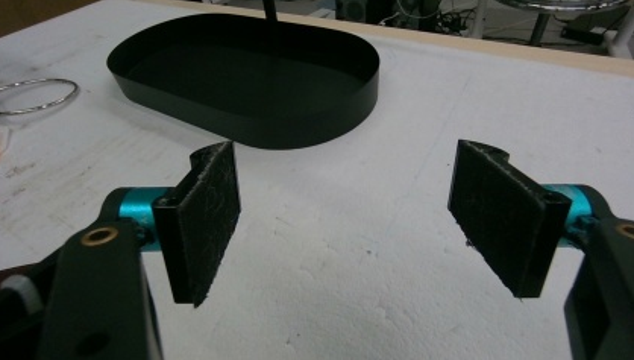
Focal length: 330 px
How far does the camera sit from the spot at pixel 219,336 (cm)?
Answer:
Close to 16.0 cm.
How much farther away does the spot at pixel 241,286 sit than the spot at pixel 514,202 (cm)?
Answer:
My estimate is 9.8 cm.
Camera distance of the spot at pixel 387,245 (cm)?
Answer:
The depth is 18.6 cm.
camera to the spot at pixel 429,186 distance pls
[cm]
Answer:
The camera is 21.3 cm from the spot at pixel 429,186.
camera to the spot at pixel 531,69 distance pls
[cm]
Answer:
Looks like 29.8 cm.
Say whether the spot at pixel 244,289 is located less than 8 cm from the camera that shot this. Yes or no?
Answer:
no
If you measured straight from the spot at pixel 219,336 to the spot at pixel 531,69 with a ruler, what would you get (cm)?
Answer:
It comes to 33.2 cm.
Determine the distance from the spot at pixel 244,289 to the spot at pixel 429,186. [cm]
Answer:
12.9 cm or so.
